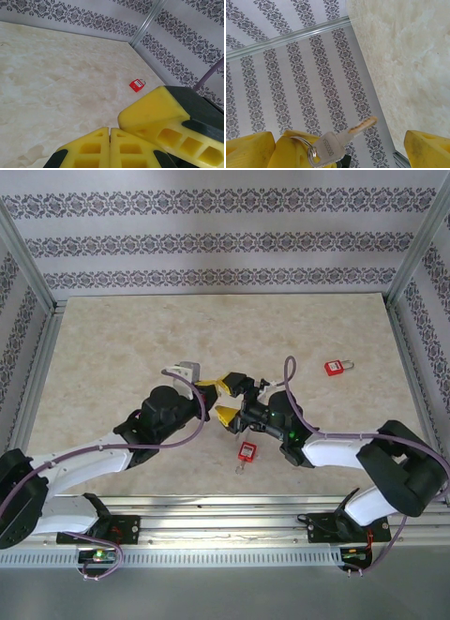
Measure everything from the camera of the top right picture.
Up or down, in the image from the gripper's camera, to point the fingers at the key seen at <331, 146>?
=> down
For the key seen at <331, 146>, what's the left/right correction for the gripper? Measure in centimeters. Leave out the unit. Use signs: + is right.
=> -0.5
